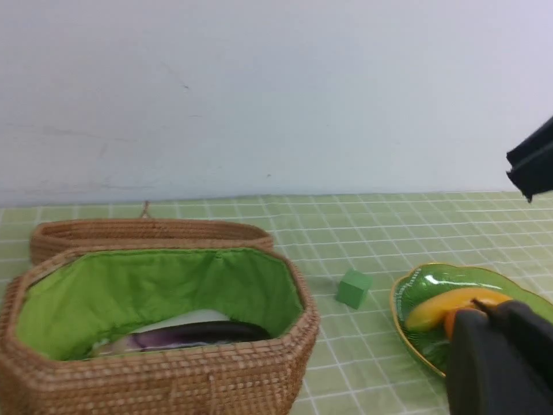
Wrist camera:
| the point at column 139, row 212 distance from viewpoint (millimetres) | 799 |
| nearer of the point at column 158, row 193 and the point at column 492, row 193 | point at column 158, row 193 |
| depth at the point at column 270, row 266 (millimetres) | 525 |
